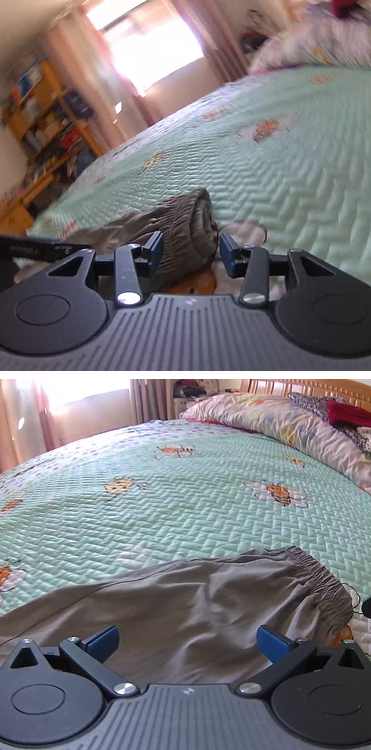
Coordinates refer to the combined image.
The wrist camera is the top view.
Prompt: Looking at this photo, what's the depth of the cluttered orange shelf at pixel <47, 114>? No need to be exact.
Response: Around 2.2 meters

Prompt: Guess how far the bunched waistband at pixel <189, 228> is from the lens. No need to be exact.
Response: Around 0.2 meters

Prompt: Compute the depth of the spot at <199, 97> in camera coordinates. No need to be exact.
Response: Around 2.5 meters

